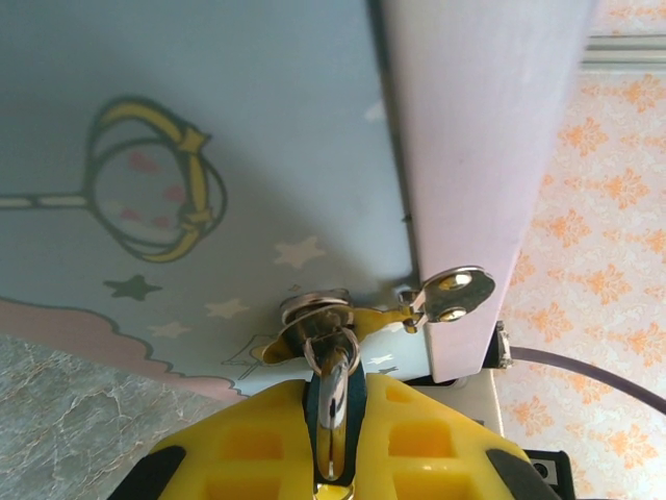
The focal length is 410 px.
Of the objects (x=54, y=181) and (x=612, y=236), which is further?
(x=612, y=236)

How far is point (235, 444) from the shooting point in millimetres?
69

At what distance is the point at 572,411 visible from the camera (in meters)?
0.58

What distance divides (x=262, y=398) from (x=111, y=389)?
4.19 inches

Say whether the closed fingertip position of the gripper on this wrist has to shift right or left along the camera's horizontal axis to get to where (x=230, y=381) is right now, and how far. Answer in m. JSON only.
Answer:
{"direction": "left", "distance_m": 0.025}

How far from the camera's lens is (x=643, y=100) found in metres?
0.59

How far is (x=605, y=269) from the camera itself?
0.59 metres

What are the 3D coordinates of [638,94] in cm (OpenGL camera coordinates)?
(45.6, 23.0, -59.6)

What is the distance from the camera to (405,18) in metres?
0.03

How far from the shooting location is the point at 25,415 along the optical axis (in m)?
0.13

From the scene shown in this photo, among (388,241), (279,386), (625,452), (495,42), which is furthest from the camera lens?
(625,452)

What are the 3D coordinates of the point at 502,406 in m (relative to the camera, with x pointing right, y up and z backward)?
(0.263, -0.235, -0.614)

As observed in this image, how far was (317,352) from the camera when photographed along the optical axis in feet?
0.23

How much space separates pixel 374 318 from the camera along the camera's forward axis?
75 mm

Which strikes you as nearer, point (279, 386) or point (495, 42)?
point (495, 42)

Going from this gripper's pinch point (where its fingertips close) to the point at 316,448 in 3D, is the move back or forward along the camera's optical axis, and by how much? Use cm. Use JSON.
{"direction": "back", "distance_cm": 3.1}

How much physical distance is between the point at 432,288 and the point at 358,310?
1.3cm

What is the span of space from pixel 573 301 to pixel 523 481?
641 millimetres

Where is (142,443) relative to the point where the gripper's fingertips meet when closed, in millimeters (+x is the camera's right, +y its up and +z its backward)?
(-82, -49, -84)

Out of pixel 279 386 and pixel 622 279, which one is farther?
pixel 622 279

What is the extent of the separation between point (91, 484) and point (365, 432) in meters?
0.14

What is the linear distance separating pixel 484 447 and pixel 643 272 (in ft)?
2.17

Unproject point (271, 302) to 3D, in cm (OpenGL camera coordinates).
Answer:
(-1.0, -0.9, -6.9)

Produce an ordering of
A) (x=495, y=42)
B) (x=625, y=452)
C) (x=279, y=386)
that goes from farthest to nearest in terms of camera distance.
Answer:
(x=625, y=452)
(x=279, y=386)
(x=495, y=42)

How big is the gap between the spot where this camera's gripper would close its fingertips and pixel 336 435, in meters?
0.03

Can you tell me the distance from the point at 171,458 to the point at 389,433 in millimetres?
35

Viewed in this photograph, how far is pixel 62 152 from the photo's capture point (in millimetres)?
39
